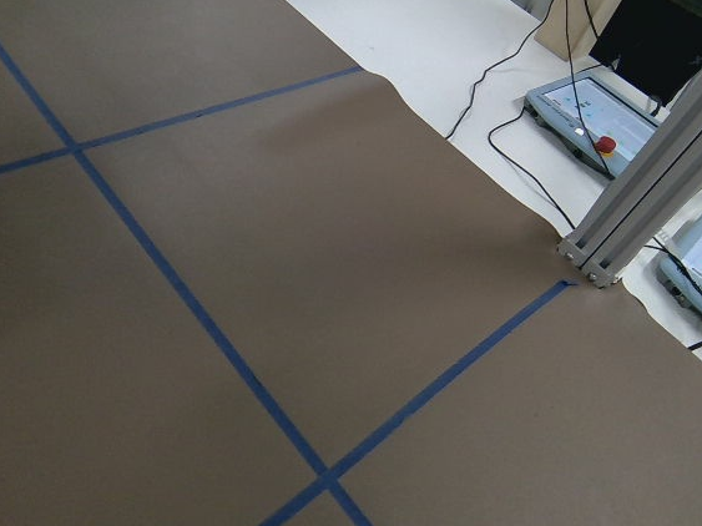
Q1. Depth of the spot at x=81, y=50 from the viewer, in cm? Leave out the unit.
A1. 66.6

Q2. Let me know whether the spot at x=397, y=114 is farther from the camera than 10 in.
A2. Yes

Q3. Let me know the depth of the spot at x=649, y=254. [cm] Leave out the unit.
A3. 85.1

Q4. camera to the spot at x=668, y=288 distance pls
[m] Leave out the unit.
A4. 0.810

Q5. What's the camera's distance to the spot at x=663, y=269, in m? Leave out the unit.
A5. 0.806

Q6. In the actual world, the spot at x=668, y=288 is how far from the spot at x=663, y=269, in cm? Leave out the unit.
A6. 2.8

